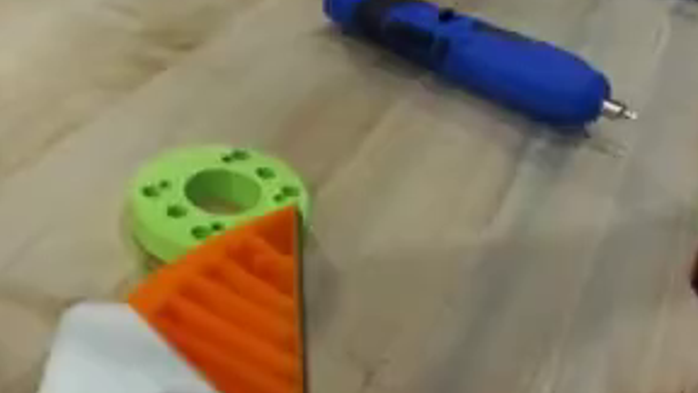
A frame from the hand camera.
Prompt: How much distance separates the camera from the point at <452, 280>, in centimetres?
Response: Close to 43.9 cm.

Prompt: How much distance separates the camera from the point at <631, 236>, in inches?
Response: Estimated at 19.5 in.

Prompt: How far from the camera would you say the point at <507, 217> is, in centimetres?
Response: I'd say 49.1 cm.

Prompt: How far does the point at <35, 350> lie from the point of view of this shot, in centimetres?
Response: Around 35.7 cm.

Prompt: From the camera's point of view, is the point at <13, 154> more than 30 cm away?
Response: yes

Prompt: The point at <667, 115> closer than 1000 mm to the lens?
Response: yes

